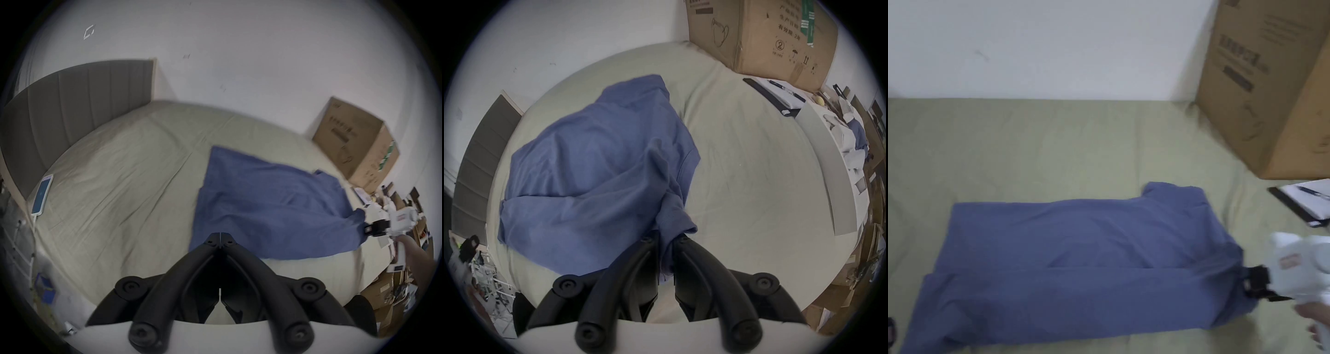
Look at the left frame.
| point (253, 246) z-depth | 219 mm |
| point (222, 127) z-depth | 624 mm |
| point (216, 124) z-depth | 645 mm |
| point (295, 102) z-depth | 852 mm |
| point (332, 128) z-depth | 763 mm |
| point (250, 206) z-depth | 294 mm |
